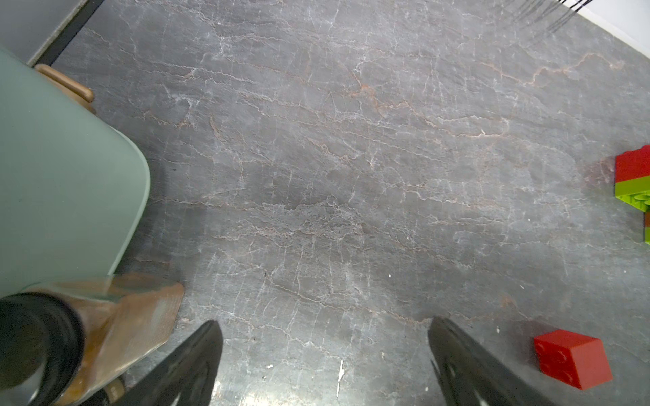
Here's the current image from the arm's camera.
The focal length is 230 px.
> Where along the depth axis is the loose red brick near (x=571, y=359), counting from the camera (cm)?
20.2 centimeters
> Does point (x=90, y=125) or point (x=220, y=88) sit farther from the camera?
Point (x=220, y=88)
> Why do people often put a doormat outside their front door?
So that people can wipe dirt off their shoes before going inside.
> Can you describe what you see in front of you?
I'm looking down at a grey, marble-patterned surface with a lone red toy brick near the lower right and red and lime green bricks at the right edge. On the left are a large pale green object and a see-through object with a dark round end, and two dark gripper fingers show at the bottom.
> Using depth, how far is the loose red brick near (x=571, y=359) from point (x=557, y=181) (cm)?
18.3 centimeters
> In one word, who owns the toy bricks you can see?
Unknown; I can't tell that from the photo.
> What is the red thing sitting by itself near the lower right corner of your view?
It is a plastic toy building brick.
